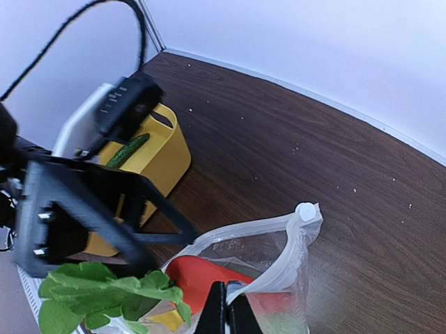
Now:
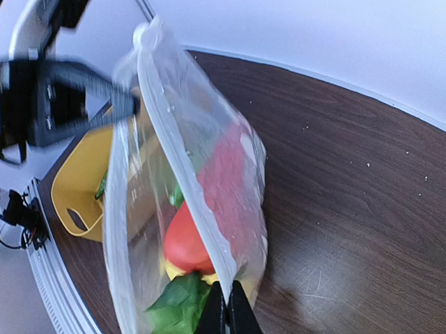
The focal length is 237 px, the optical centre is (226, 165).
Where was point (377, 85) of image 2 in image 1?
[370, 109]
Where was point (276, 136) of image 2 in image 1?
[265, 156]
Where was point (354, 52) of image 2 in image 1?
[350, 75]
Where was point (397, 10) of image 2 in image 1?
[398, 39]
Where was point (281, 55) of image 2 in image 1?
[276, 70]
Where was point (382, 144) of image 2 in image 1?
[370, 170]
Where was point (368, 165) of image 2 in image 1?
[354, 190]
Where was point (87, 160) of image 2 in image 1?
hidden
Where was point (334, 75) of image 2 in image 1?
[328, 95]
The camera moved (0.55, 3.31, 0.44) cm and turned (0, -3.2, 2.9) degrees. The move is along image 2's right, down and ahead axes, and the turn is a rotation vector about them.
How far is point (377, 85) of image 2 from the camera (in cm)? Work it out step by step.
In image 1: (370, 109)
Lens distortion: too large to triangulate
Estimated depth ≈ 41.2 cm
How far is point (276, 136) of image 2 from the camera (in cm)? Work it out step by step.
In image 1: (265, 156)
Lens distortion: small
With the camera's turn undone = (265, 156) rotated by (0, 3.2, -2.9) degrees = (278, 154)
Disparity in y = 154 - 136 = 18 px
Pixels from centre = 154 - 165 = -11 px
Depth = (focal length · move down - pixels from centre · move ahead) / disparity = (237 · 3.31 - (-11) · 0.44) / 18 = (784.47 - (-4.84)) / 18 = 789.31 / 18 = 43.9 cm
